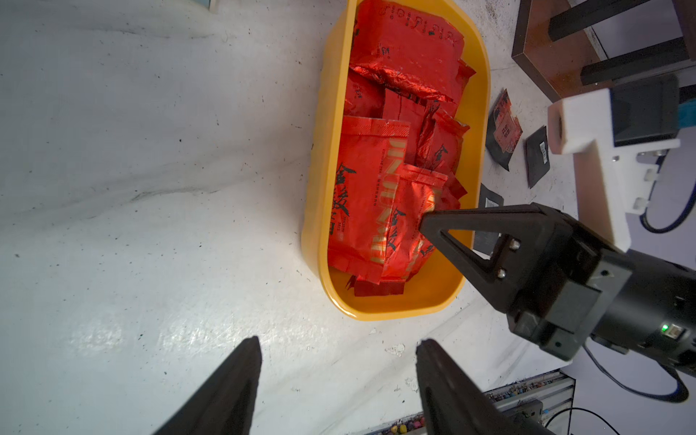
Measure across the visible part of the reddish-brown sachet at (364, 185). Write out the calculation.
Real span: about 10.8 cm
Edges: (348, 272), (377, 119)
Span in pixels = sqrt((377 - 348)^2 + (272 - 119)^2) = 156 px
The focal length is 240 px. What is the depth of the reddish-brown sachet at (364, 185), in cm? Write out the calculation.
Depth = focal length * real span / span in pixels = 240 * 10.8 / 156 = 16.6 cm
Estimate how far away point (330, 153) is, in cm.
15.1
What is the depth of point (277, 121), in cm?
19.9
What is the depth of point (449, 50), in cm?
19.5
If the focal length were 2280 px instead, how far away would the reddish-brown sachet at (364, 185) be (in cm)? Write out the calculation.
Depth = focal length * real span / span in pixels = 2280 * 10.8 / 156 = 157.8 cm
